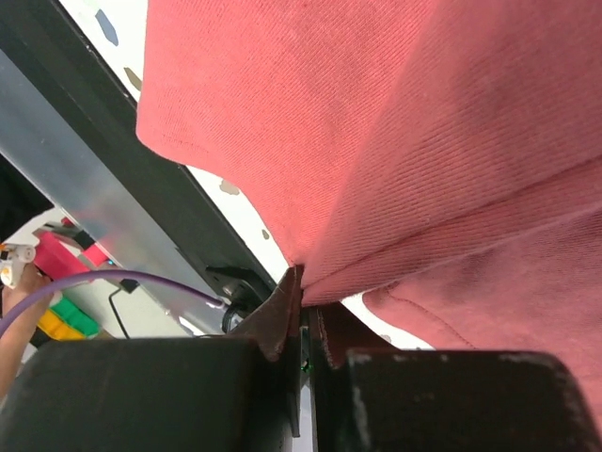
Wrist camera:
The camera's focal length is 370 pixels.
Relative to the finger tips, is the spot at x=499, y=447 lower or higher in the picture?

Lower

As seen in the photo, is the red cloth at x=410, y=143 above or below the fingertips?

Above

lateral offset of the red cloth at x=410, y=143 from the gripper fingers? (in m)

Right 0.025 metres

